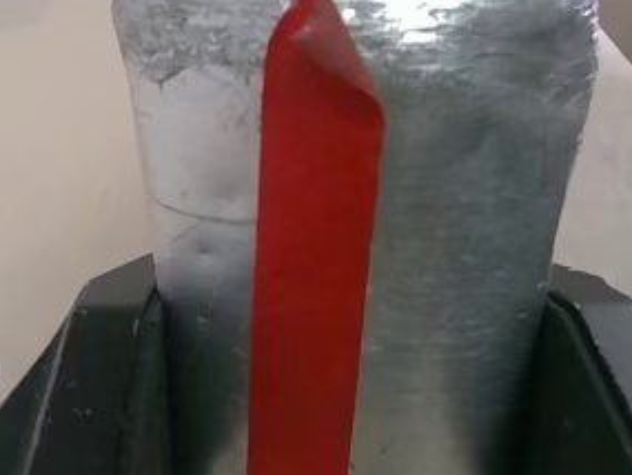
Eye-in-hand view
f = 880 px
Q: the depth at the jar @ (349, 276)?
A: 6.9 cm
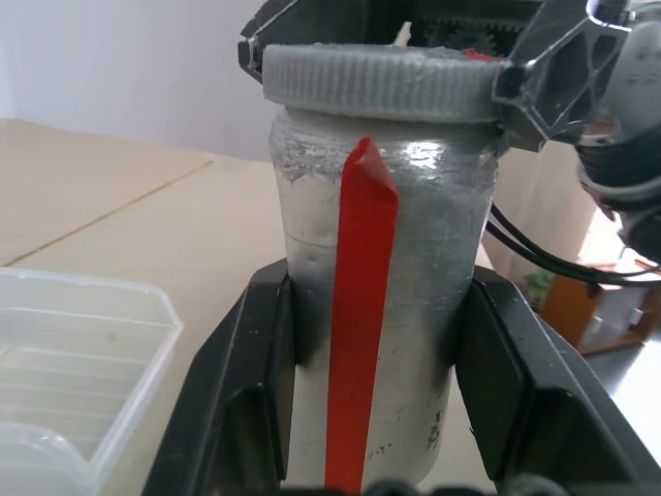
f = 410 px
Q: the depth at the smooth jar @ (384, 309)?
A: 7.2 cm
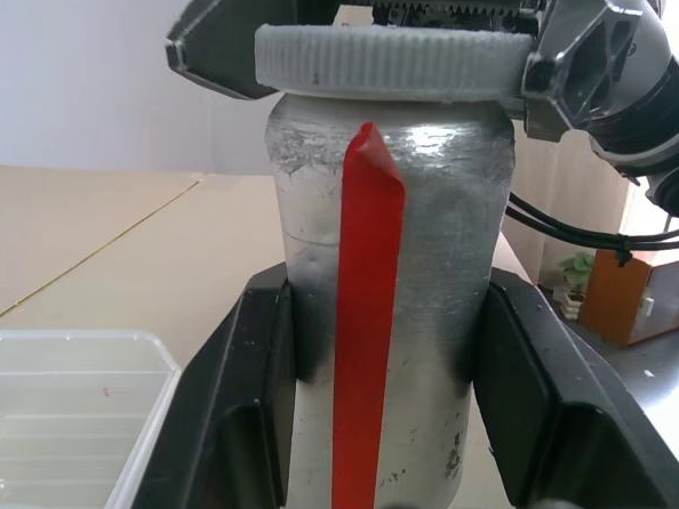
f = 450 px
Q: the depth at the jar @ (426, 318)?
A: 7.5 cm
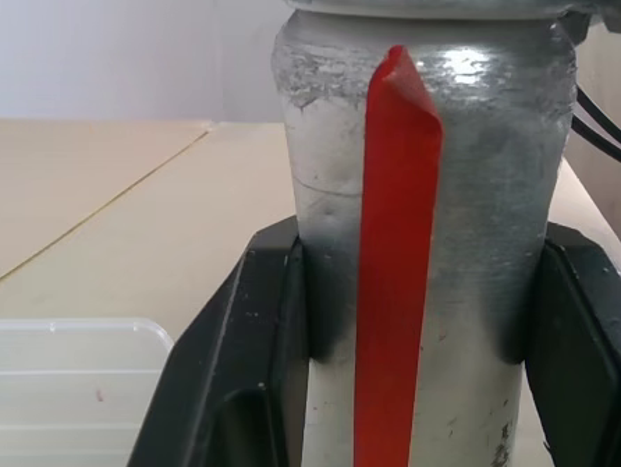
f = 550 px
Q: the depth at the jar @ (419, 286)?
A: 7.2 cm
